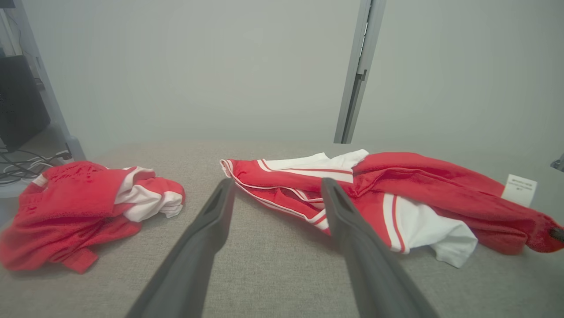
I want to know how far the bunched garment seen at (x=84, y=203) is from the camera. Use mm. 184
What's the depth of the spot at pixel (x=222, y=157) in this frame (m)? 0.386
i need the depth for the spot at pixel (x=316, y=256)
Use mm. 214
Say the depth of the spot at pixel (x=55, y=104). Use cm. 62.4
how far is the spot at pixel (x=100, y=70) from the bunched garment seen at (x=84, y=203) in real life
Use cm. 62.3
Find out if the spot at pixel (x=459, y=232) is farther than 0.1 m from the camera Yes.
